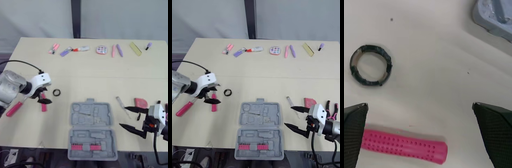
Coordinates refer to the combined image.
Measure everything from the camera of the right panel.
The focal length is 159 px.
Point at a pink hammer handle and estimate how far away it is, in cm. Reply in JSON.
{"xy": [401, 144], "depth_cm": 16.2}
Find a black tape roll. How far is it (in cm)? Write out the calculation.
Location: (371, 65)
Edges: (349, 65), (392, 65)
Size in pixels = 392 − 349 = 43 px
Real size ≈ 4.4 cm
Depth = focal length × real size / size in pixels = 159 × 4.4 / 43 = 16.3 cm
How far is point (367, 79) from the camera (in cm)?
17.1
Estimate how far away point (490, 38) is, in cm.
16.8
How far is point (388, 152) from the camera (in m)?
0.16
